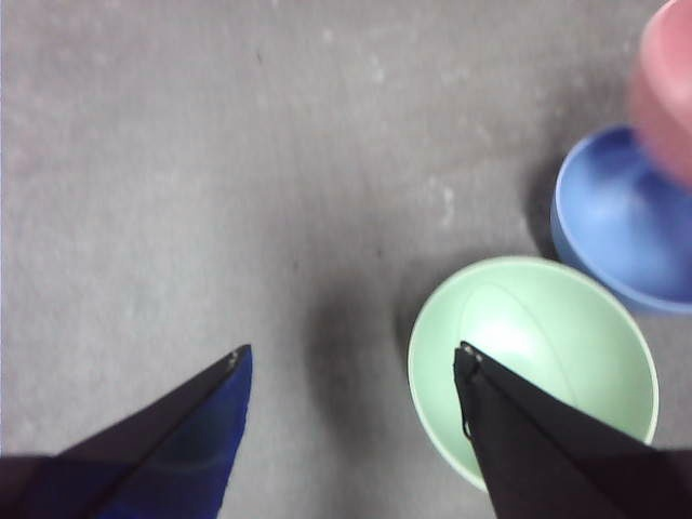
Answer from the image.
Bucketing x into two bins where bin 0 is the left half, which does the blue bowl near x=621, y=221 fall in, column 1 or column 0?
column 1
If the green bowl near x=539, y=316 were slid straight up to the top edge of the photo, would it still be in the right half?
yes
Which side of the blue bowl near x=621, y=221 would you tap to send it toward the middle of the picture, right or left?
right
